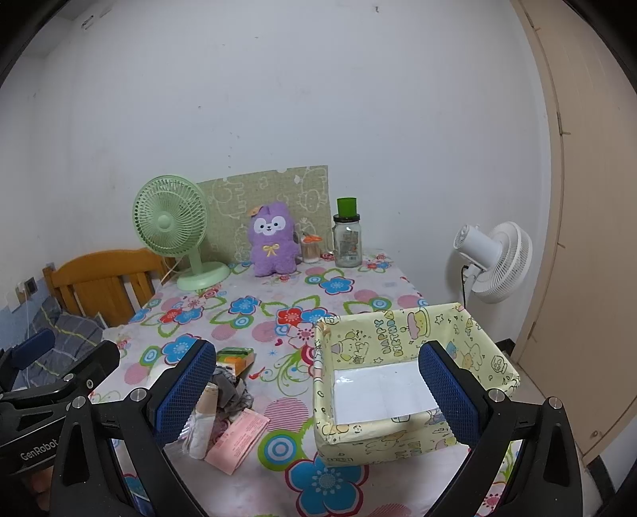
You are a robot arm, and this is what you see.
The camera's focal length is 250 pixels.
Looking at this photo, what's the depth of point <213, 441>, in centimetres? 22.9 centimetres
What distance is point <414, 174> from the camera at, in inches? 28.2 inches
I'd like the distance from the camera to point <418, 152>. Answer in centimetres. 68.6 centimetres
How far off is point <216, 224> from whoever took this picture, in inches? 29.4 inches
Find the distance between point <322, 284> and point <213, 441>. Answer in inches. 17.0 inches
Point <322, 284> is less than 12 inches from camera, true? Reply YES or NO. NO
